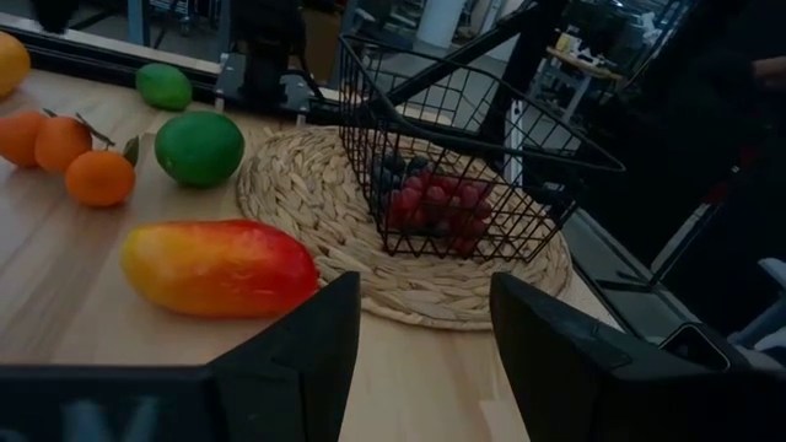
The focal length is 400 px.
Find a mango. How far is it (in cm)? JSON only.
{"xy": [219, 267], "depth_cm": 23.5}
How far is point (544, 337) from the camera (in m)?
0.077
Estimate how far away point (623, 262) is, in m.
2.481
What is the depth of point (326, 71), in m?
2.264
